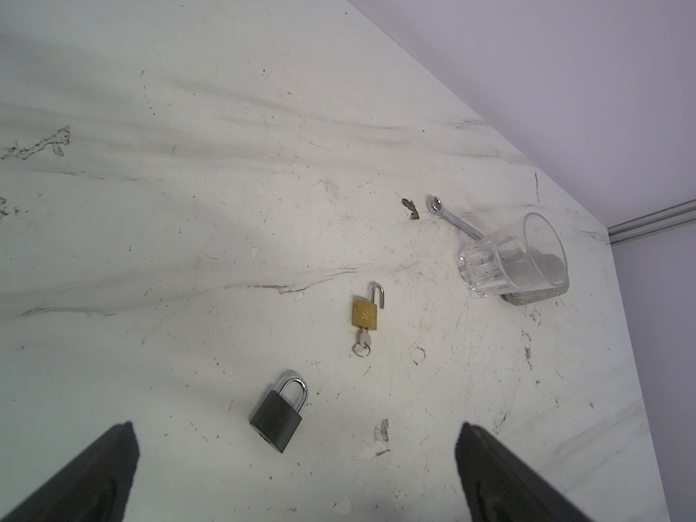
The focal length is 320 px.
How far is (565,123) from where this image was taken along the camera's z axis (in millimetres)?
650

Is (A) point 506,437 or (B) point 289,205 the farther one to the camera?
(A) point 506,437

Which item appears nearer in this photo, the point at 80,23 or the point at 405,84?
the point at 80,23

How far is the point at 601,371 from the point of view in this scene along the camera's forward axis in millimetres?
608

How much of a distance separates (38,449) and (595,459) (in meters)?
0.64

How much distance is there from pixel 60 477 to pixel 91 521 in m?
0.02

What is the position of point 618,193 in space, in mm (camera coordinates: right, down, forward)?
(554, -131, 773)

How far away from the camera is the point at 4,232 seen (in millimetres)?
179

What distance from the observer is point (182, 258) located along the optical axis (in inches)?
9.55

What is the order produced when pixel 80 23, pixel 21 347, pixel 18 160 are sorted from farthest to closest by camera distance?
pixel 80 23, pixel 18 160, pixel 21 347

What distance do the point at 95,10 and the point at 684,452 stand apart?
1.02 m

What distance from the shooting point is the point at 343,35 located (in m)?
0.46

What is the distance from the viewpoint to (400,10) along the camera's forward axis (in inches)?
20.49

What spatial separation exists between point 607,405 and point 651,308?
0.984 feet

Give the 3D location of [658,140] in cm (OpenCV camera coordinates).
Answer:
(53.5, -19.8, 66.1)

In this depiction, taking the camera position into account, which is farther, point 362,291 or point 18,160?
point 362,291

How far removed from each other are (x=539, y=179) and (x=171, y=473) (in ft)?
2.44

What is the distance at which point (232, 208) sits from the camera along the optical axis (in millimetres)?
282

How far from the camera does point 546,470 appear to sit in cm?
44.1

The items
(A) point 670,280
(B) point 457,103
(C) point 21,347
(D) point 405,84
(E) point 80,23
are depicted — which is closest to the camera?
(C) point 21,347

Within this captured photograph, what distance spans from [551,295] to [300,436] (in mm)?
415

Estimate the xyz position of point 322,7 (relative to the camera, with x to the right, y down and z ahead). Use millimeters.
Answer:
(-38, -325, 447)

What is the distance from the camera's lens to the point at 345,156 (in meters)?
0.39
